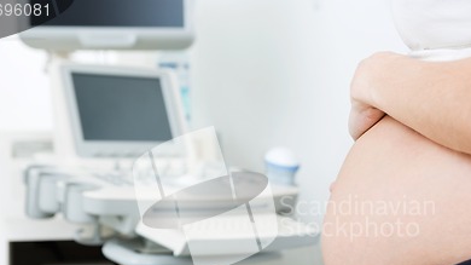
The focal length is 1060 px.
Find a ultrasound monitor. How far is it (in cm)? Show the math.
Location: (120, 109)
Opposite edges: (64, 102), (182, 116)
Size in the image = √((182 − 64)² + (116 − 102)²) = 119 px
Real size ≈ 32.4 cm
Distance from the camera = focal length × real size / size in the image = 1060 × 32.4 / 119 = 288.6 cm
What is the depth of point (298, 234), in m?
2.29
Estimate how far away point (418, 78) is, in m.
1.62
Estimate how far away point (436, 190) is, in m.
1.63
